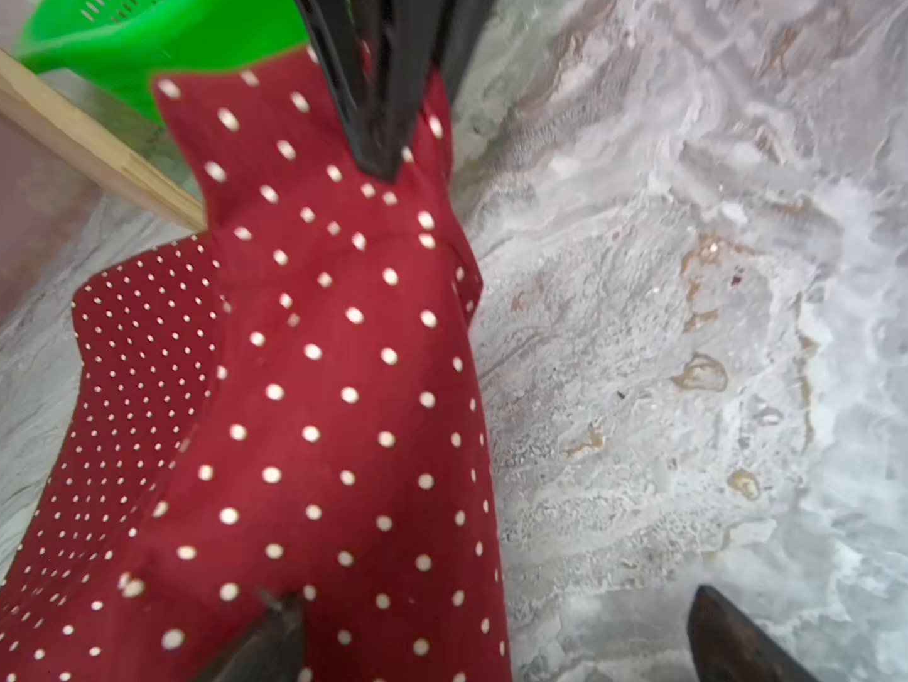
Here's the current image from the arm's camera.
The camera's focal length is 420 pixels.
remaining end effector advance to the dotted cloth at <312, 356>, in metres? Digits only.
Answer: 0.029
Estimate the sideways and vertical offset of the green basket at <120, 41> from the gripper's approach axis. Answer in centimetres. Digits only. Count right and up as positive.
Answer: (-17.3, 12.6)
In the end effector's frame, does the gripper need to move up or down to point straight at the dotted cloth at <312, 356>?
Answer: up
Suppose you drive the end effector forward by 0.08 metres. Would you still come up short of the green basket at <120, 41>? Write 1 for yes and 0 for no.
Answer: 1
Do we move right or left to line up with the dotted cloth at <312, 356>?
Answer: left
